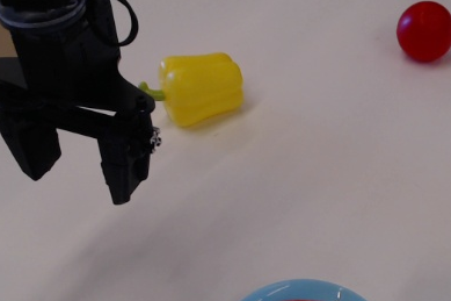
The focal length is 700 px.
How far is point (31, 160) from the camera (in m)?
0.392
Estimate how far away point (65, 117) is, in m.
0.367
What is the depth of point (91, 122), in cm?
36.3
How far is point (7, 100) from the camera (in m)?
0.368
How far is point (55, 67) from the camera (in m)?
0.334
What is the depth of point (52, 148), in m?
0.408
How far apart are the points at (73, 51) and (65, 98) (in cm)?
2.4
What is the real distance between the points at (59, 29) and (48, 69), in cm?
2.7
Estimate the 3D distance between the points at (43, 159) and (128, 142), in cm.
7.6
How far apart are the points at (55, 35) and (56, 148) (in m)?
0.105
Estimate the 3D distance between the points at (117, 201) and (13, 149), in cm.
6.4
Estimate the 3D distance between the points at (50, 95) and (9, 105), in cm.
3.5
